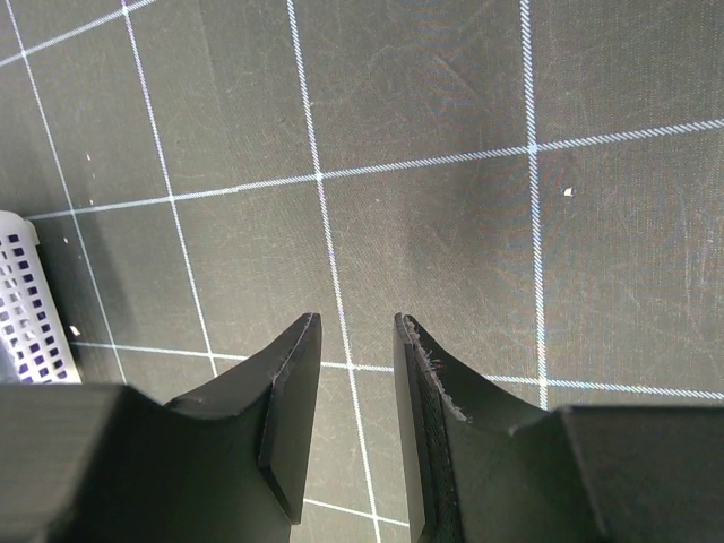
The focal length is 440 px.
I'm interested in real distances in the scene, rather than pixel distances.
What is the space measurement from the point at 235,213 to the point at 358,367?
11.4 cm

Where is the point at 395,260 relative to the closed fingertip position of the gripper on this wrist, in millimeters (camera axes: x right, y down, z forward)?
(19, -23, 76)

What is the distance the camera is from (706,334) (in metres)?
0.177

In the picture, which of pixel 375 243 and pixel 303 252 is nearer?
pixel 375 243

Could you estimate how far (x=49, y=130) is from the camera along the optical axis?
309 millimetres

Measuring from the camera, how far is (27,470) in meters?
0.030

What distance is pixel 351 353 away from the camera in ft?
0.833

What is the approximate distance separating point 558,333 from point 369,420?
12.1 centimetres

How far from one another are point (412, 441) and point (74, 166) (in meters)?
0.320

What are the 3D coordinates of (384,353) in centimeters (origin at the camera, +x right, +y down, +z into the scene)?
(1.1, 4.6, 24.4)

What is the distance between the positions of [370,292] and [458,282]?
48mm

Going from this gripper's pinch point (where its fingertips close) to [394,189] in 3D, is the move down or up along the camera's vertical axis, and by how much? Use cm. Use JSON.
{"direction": "up", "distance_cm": 5.7}

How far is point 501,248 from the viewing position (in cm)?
20.1

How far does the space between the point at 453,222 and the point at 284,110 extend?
104mm

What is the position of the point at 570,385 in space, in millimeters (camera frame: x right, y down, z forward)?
(97, 53, 206)

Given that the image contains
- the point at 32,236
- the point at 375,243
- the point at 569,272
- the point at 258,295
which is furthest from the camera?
the point at 32,236

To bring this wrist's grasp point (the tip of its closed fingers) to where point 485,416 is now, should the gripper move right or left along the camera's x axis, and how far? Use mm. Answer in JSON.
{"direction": "right", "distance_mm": 22}

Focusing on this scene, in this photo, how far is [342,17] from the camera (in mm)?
201

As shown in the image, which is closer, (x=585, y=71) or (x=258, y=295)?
(x=585, y=71)

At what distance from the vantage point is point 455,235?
20.9 centimetres

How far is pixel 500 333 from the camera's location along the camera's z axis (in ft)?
0.699

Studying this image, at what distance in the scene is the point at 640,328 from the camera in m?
0.186

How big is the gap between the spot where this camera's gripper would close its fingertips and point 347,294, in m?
0.094

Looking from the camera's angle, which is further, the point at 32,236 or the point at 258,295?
the point at 32,236

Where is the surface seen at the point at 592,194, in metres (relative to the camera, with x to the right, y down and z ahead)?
(0.093, -0.031, 0.179)

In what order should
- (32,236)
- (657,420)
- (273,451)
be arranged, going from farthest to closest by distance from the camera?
1. (32,236)
2. (273,451)
3. (657,420)

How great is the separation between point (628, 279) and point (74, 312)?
1.289 ft
